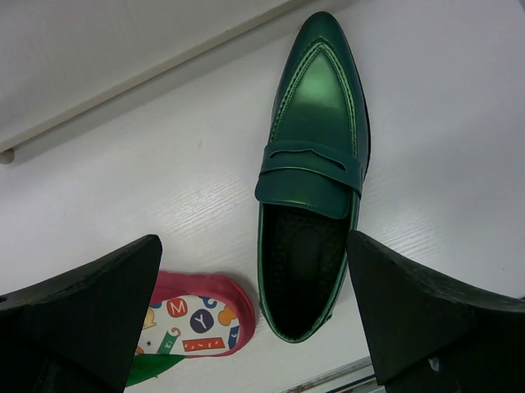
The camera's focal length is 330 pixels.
Prompt: If this photo were flipped top to bottom, would the flip-flop at x=199, y=315 appear to the left or right of the loafer at x=316, y=157?
Response: Left.

Prompt: Would a hand coming straight in from the right edge of the frame pass the loafer at x=316, y=157's horizontal position before reaching the flip-flop at x=199, y=315's?
Response: Yes.

